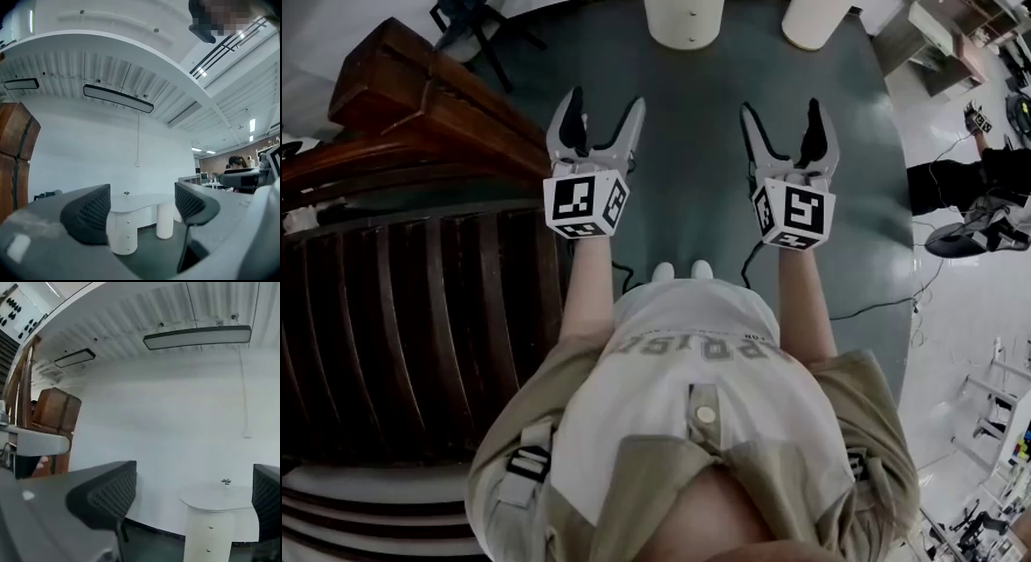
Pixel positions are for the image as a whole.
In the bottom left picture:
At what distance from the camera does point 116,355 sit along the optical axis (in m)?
2.346

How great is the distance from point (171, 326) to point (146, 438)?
1.452 meters

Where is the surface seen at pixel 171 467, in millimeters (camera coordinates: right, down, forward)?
(337, 522, 1475)

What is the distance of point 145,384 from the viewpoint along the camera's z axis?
6.358 ft

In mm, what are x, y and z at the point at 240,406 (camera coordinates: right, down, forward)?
(1088, -143, 1158)

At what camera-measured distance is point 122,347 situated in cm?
204.0

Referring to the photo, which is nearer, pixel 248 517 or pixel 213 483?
pixel 248 517

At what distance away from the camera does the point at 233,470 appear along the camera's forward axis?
1.101 m

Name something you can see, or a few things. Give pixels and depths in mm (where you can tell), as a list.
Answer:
- white desktop [224,495]: 894 mm
- white wall [199,423]: 1395 mm
- white round drawer pedestal [218,536]

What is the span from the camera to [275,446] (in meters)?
0.880

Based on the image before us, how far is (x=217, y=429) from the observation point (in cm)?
126.7

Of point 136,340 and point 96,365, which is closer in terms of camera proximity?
point 136,340

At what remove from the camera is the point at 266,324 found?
736mm

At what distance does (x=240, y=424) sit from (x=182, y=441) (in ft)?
2.257

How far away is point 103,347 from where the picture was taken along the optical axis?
2175mm

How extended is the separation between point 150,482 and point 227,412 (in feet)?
4.036

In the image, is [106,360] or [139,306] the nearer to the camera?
[139,306]

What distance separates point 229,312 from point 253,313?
27.1cm
